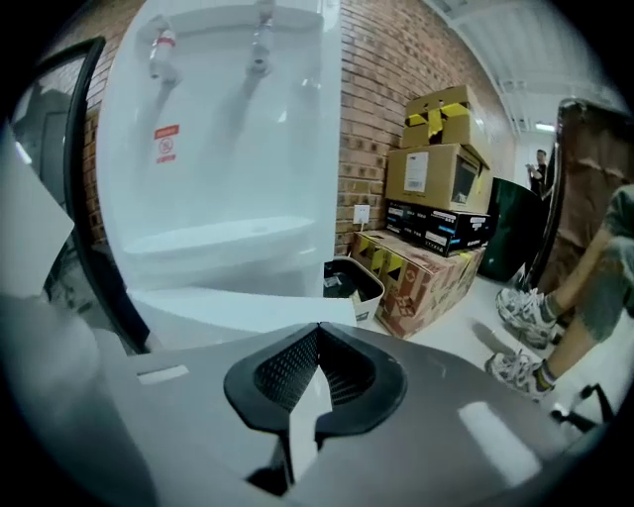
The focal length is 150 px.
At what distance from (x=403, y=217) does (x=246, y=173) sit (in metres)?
0.644

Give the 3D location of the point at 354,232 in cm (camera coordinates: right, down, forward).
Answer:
(16.0, -8.3, 66.8)

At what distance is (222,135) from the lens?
0.122m

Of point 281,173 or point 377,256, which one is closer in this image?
point 281,173

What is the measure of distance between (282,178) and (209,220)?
100mm

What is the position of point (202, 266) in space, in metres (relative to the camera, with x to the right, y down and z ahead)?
(-0.124, 0.018, 0.135)

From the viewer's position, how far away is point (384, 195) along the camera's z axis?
67.7cm

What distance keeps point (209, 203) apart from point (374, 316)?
2.129ft

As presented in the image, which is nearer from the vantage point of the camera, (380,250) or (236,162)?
(236,162)

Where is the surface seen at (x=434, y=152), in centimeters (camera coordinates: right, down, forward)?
(40.0, -33.9, 38.6)

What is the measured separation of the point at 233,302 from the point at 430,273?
17.17 inches

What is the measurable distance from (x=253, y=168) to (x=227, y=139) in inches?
1.82

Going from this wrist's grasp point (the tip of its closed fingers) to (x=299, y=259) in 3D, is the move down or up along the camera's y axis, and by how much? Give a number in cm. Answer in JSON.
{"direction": "up", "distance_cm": 4.1}

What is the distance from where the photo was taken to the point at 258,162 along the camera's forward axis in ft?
0.481

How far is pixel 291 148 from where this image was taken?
0.481 ft

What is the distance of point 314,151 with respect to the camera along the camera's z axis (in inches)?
5.85

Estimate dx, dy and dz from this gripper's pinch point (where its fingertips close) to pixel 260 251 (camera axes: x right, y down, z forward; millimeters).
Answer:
(-56, -52, 47)

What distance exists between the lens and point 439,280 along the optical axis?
1.209ft

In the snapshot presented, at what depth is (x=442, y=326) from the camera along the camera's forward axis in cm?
50.4

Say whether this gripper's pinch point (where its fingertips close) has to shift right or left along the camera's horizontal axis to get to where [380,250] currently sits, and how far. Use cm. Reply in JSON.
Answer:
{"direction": "right", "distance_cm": 22.8}

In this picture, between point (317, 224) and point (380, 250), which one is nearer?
point (317, 224)

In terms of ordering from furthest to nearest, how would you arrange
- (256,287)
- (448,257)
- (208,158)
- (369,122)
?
(369,122)
(448,257)
(256,287)
(208,158)

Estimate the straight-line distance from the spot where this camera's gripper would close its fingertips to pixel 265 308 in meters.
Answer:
0.049

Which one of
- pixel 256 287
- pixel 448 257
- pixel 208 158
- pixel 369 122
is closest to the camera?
pixel 208 158

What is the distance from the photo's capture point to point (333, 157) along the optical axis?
0.151m

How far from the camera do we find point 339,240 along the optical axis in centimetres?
68.9

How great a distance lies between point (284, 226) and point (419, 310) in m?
0.463
